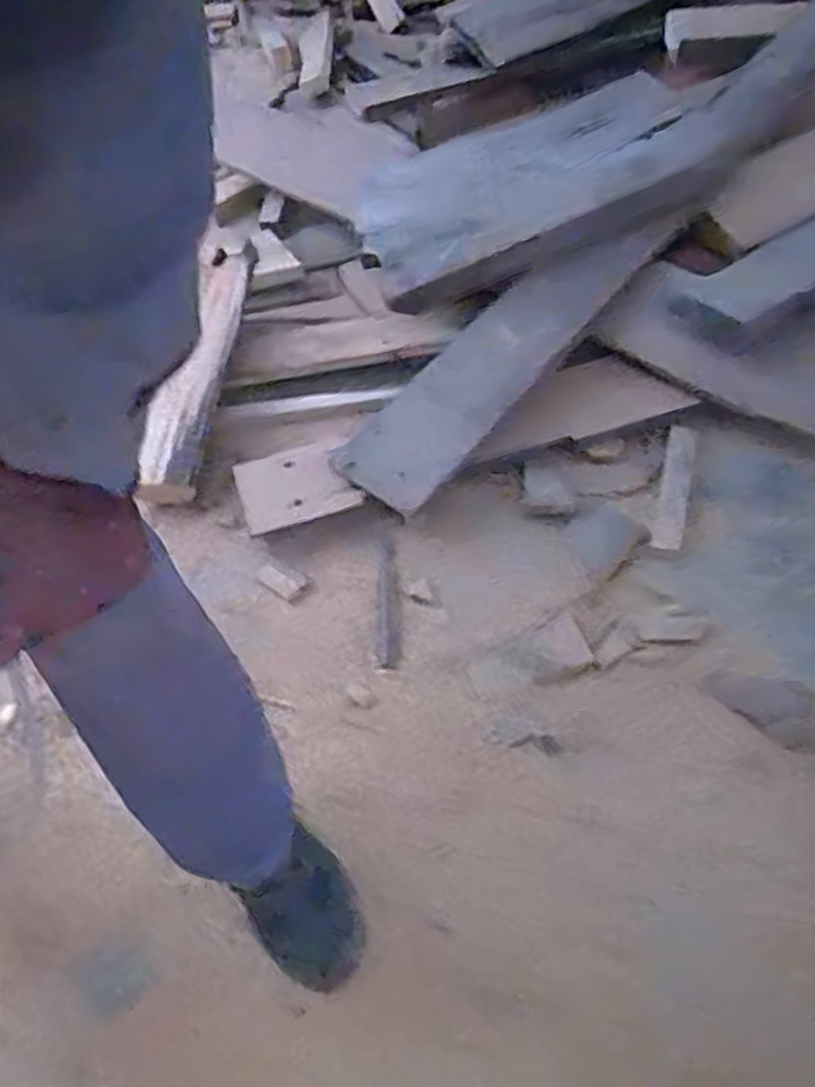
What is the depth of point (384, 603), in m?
1.113
